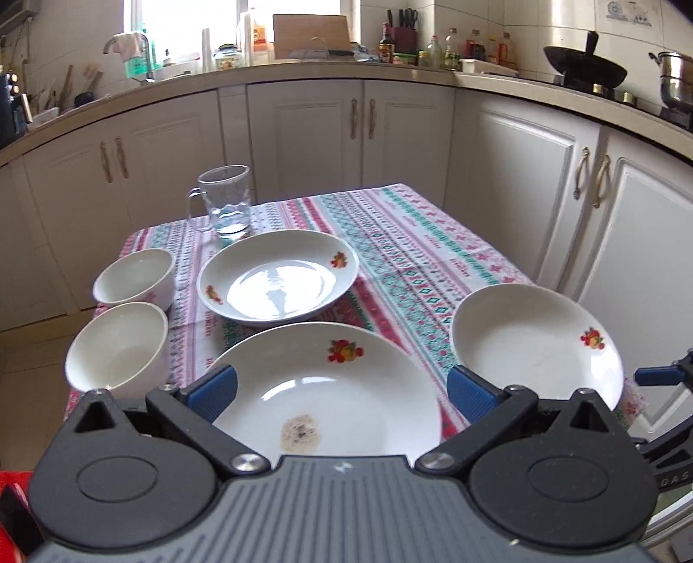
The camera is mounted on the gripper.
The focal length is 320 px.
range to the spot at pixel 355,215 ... 21.0in
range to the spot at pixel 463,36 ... 40.8in
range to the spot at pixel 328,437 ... 8.7in
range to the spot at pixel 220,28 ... 38.0in
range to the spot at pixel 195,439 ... 2.6in
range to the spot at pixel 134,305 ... 10.6in
